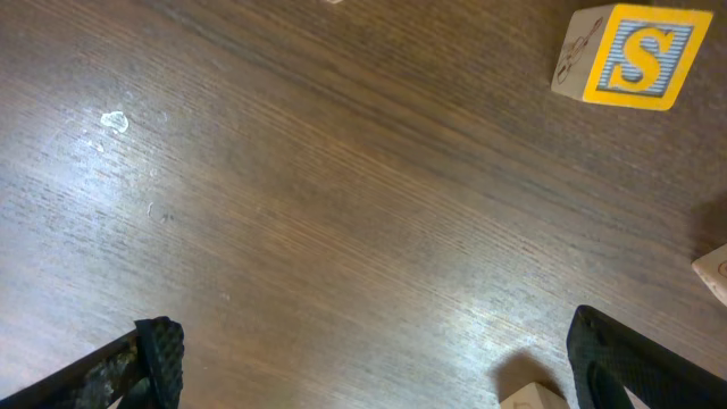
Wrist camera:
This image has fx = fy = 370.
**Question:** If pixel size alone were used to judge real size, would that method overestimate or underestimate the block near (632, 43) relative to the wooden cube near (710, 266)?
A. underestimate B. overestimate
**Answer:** B.

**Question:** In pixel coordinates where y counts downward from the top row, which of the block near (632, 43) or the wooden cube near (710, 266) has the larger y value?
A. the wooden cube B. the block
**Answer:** A.

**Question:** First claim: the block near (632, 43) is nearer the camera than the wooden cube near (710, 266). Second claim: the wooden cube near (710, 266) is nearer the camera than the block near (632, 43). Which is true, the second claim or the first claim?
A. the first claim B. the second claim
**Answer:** A.

